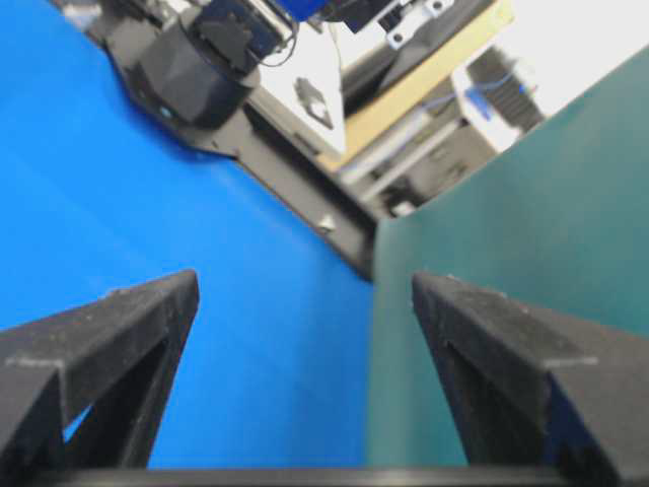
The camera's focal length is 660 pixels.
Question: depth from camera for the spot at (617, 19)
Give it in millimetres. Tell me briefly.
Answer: The spot at (617, 19) is at a depth of 2369mm.

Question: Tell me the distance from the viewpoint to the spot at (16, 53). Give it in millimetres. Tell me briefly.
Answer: The depth of the spot at (16, 53) is 616mm.

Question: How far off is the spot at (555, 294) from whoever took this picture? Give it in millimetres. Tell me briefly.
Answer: Relative to the camera, the spot at (555, 294) sits at a depth of 649mm.

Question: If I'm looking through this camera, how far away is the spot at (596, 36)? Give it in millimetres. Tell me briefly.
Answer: The camera sees the spot at (596, 36) at a depth of 2403mm.

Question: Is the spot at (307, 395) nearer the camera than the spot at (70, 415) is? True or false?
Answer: False

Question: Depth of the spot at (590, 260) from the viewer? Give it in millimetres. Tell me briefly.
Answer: The z-distance from the camera to the spot at (590, 260) is 646mm.

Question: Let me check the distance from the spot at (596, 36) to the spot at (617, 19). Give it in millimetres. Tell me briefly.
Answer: As the crow flies, the spot at (596, 36) to the spot at (617, 19) is 83mm.

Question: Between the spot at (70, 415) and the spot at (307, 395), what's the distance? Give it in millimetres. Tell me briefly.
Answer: A straight line from the spot at (70, 415) to the spot at (307, 395) would be 574mm long.

